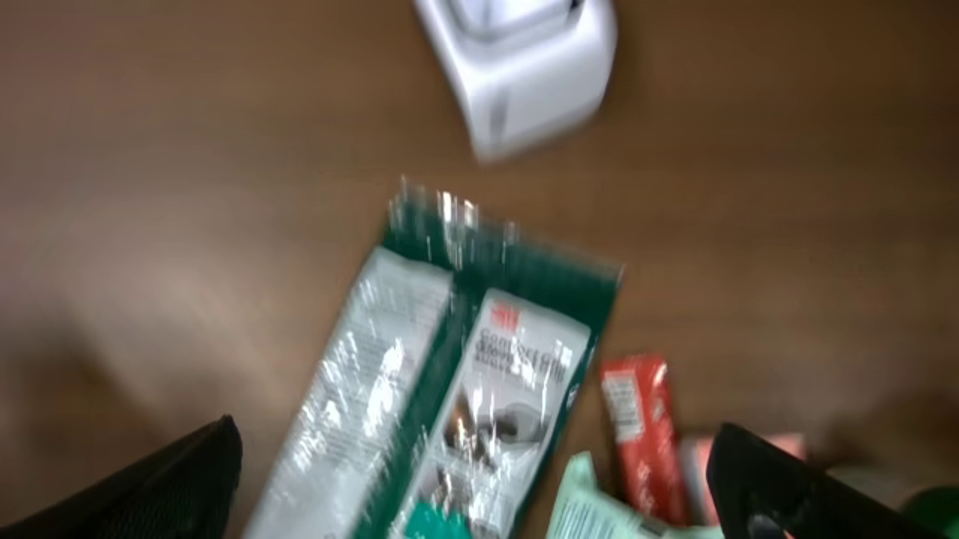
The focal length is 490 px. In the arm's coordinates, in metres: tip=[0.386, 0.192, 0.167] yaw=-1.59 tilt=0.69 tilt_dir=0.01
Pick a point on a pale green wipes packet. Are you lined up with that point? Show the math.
Pale green wipes packet: pixel (591, 517)
Going straight down, the gripper lands at: (482, 416)
Offset right in the image ≈ 0.050 m
Offset up in the image ≈ -0.043 m
Image right, in the arm's axes = (cos(yaw), sin(yaw)) = (cos(-1.59), sin(-1.59)) = (-0.019, -1.000)
Image up, in the arm's axes = (-sin(yaw), cos(yaw)) = (1.000, -0.019)
Move = offset right × image right + offset up × image up = 0.050 × (-0.019, -1.000) + (-0.043) × (1.000, -0.019) = (-0.044, -0.049) m
Goal = tip + move = (0.386, 0.192) + (-0.044, -0.049) = (0.342, 0.143) m
Distance to move = √((-0.044)² + (-0.049)²) = 0.066 m
Lined up (within 0.02 m)? 0.066 ≥ 0.02, so no
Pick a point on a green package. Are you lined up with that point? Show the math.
Green package: pixel (430, 421)
Going straight down, the gripper lands at: (482, 416)
Offset right in the image ≈ -0.028 m
Offset up in the image ≈ -0.003 m
Image right, in the arm's axes = (cos(yaw), sin(yaw)) = (cos(-1.59), sin(-1.59)) = (-0.019, -1.000)
Image up, in the arm's axes = (-sin(yaw), cos(yaw)) = (1.000, -0.019)
Move = offset right × image right + offset up × image up = -0.028 × (-0.019, -1.000) + (-0.003) × (1.000, -0.019) = (-0.002, 0.028) m
Goal = tip + move = (0.386, 0.192) + (-0.002, 0.028) = (0.384, 0.220) m
Distance to move = √((-0.002)² + 0.028²) = 0.028 m
Lined up (within 0.02 m)? 0.028 ≥ 0.02, so no
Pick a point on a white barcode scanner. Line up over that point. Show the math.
White barcode scanner: pixel (525, 50)
Going straight down, the gripper lands at: (482, 416)
Offset right in the image ≈ 0.022 m
Offset up in the image ≈ 0.183 m
Image right, in the arm's axes = (cos(yaw), sin(yaw)) = (cos(-1.59), sin(-1.59)) = (-0.019, -1.000)
Image up, in the arm's axes = (-sin(yaw), cos(yaw)) = (1.000, -0.019)
Move = offset right × image right + offset up × image up = 0.022 × (-0.019, -1.000) + 0.183 × (1.000, -0.019) = (0.183, -0.025) m
Goal = tip + move = (0.386, 0.192) + (0.183, -0.025) = (0.569, 0.167) m
Distance to move = √(0.183² + (-0.025)²) = 0.185 m
Lined up before the move (within 0.02 m)? 0.185 ≥ 0.02, so no
